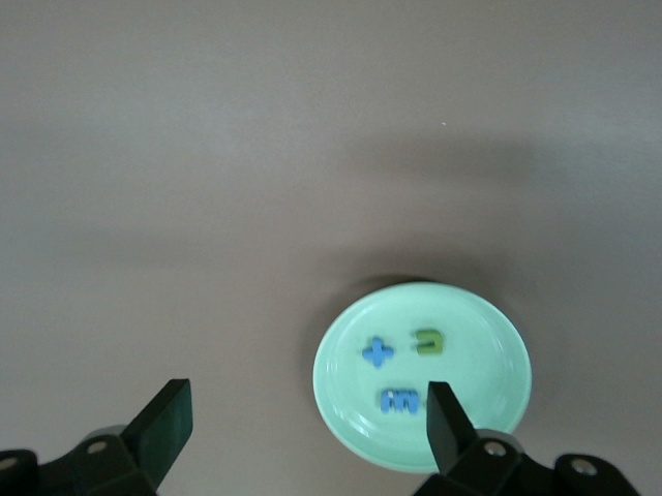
(1) Distance between end-effector fingertips and the green plate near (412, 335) (cm)? Number only.
Solution: 24
